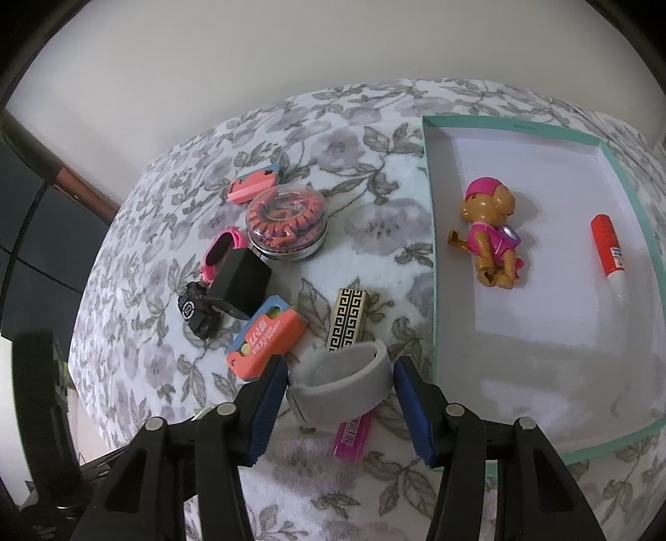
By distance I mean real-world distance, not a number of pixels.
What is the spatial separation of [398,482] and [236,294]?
0.604ft

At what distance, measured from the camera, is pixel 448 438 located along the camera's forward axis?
6.6 cm

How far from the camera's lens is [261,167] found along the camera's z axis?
296 mm

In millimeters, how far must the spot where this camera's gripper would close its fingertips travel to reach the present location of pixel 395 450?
80

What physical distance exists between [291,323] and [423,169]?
18.5cm

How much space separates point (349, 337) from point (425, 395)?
0.086 meters

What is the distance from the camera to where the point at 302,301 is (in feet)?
0.681

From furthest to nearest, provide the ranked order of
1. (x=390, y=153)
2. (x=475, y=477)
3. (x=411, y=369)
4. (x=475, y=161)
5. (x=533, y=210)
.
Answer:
(x=390, y=153) > (x=475, y=161) > (x=533, y=210) > (x=411, y=369) > (x=475, y=477)

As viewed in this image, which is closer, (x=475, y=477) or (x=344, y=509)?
(x=475, y=477)

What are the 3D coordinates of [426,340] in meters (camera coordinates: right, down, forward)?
(0.061, 0.032, 0.166)

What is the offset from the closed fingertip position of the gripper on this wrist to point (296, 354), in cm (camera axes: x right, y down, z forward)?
(-3.3, 1.1, 6.4)

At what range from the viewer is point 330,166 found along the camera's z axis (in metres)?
0.256

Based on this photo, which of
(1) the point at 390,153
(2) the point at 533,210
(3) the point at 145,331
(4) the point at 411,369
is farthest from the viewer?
(3) the point at 145,331

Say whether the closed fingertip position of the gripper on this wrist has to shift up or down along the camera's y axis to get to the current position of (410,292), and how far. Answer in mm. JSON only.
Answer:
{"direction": "up", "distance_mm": 37}

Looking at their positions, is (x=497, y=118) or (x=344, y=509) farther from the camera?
(x=497, y=118)

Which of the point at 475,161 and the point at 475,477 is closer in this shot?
the point at 475,477

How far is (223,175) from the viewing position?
33.2cm

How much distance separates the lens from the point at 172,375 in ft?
0.754

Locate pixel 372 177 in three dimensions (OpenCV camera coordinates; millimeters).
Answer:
(34, -114, 232)

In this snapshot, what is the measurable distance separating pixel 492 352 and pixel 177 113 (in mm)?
775

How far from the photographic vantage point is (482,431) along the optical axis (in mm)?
62

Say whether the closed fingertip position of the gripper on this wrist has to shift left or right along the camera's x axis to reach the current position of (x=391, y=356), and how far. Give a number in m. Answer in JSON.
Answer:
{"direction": "right", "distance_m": 0.036}

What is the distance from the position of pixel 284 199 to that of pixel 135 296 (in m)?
0.306

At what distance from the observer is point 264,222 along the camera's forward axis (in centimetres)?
19.7

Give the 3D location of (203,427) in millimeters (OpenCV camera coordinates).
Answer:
(-43, 43, 65)

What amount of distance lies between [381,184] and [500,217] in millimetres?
118

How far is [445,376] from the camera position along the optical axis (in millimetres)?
150
